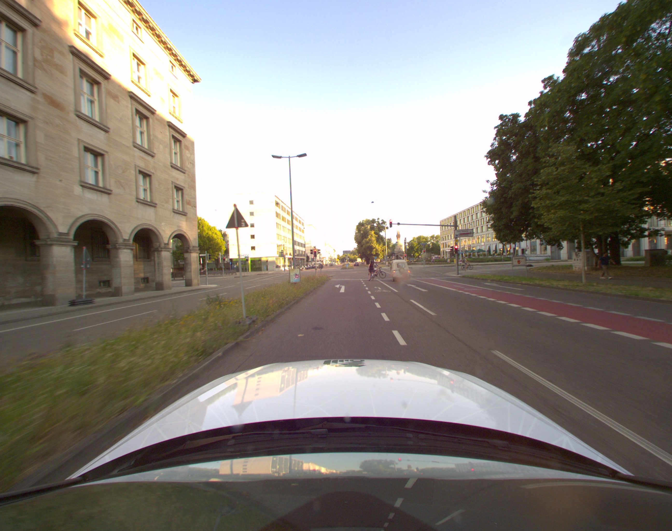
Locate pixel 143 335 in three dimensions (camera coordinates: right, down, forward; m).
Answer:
(-3.82, 1.36, 4.86)

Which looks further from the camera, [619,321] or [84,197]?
[84,197]

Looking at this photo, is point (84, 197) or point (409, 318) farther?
point (84, 197)

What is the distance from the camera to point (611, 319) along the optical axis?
6262 millimetres

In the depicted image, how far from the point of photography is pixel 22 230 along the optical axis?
14.1 metres

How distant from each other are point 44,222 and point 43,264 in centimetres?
462

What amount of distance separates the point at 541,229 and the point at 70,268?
96.9ft

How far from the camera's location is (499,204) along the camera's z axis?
2033cm

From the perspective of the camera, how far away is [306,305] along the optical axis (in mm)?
9156

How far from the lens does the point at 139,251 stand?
2226 centimetres

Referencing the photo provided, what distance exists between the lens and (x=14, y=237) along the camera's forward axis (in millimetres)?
13789

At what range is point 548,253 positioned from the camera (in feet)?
219

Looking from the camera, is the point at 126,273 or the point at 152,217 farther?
the point at 152,217

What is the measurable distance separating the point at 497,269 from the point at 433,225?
12311 mm

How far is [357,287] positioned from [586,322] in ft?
35.4

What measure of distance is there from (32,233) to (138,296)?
6.30 metres

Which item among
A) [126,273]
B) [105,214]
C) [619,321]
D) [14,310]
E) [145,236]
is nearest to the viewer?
[619,321]

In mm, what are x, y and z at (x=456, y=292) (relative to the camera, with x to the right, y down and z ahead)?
(5582, 1362, 12153)

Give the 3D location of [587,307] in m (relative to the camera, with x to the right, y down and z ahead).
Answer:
(7.64, 1.34, 7.78)

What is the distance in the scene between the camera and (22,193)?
37.9 feet

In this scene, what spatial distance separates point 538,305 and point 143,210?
23.8 metres

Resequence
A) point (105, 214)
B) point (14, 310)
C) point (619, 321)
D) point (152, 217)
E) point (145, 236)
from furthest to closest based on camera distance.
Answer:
point (145, 236) > point (152, 217) > point (105, 214) > point (14, 310) > point (619, 321)

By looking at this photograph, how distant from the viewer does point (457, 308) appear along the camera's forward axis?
27.0 feet
